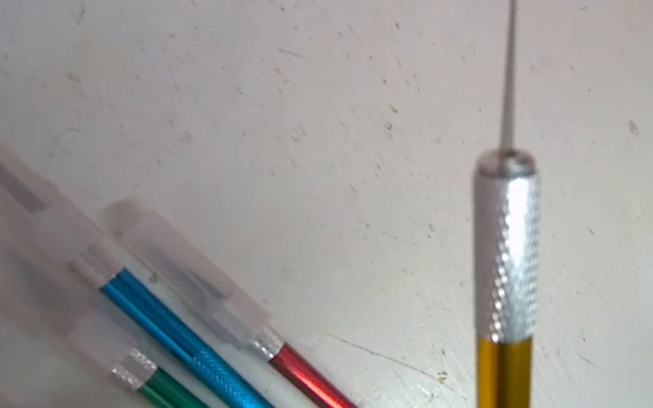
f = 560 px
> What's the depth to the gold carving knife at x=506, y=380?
7.5 cm
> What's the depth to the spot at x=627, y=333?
22.3 cm
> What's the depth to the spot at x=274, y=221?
18.0 cm
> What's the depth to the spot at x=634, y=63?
24.7 cm
